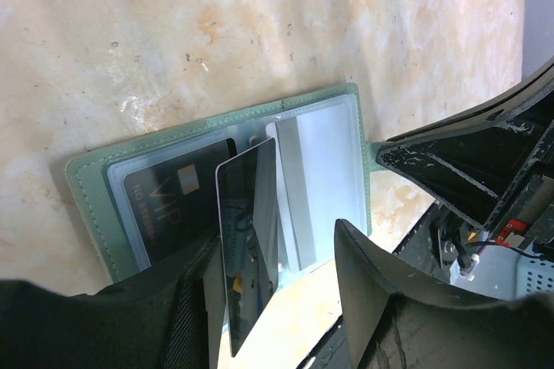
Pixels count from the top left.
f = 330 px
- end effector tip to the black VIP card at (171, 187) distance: 5.0 centimetres
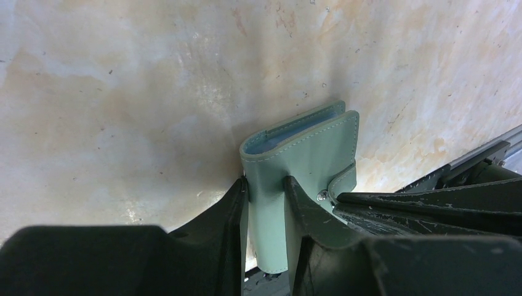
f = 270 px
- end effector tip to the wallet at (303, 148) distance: 2.9 centimetres
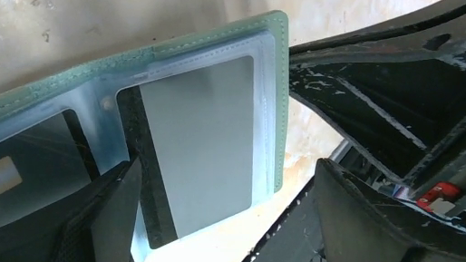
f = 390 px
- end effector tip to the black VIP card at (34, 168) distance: 6.7 centimetres
